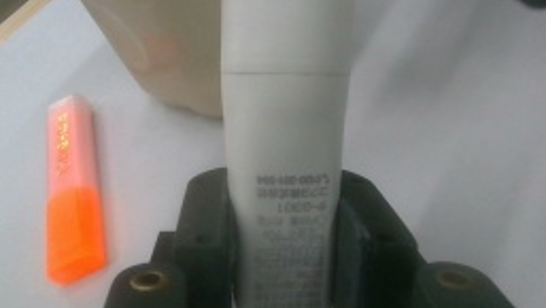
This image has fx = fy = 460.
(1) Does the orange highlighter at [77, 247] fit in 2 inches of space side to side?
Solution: yes
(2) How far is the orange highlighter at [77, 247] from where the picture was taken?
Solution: Roughly 7.5 inches from the viewpoint.
